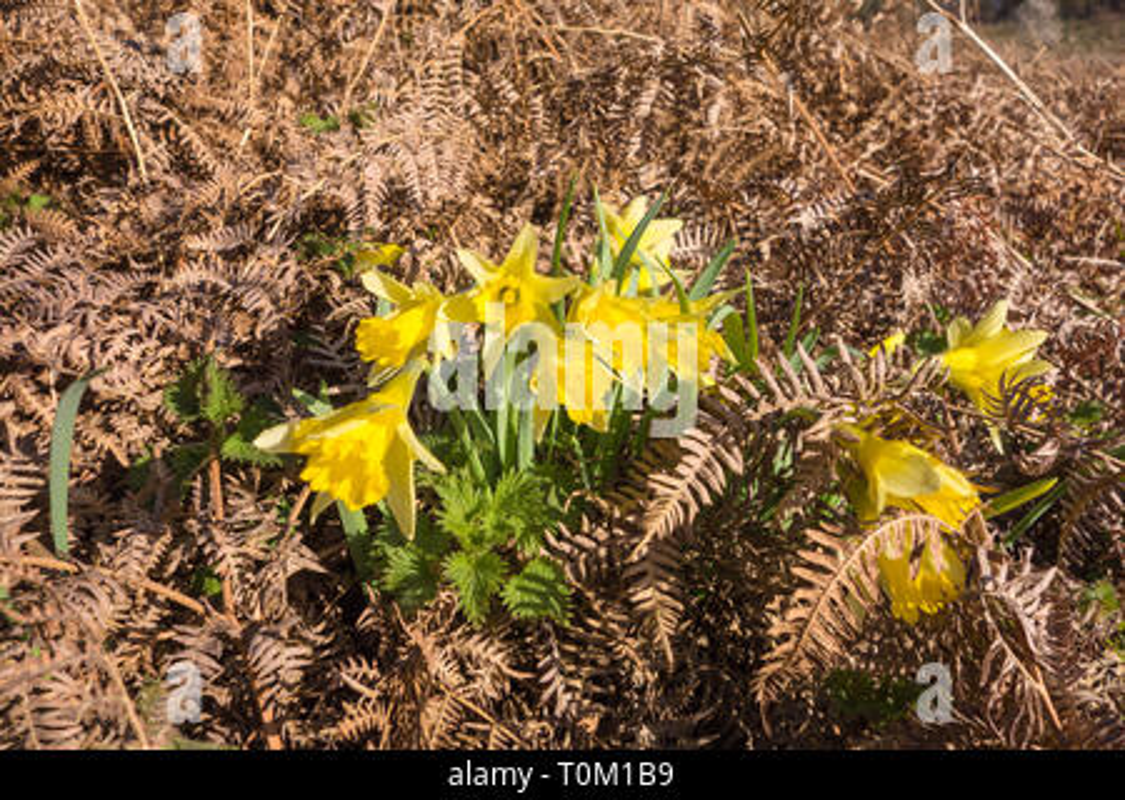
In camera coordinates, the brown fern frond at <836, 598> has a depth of 0.34 m.
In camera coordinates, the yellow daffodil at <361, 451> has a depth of 0.35 m.
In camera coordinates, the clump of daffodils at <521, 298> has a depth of 0.35 m.
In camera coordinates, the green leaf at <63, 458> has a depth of 0.36 m.
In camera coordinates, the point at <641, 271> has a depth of 0.42 m.
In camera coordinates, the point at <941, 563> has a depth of 0.34 m.
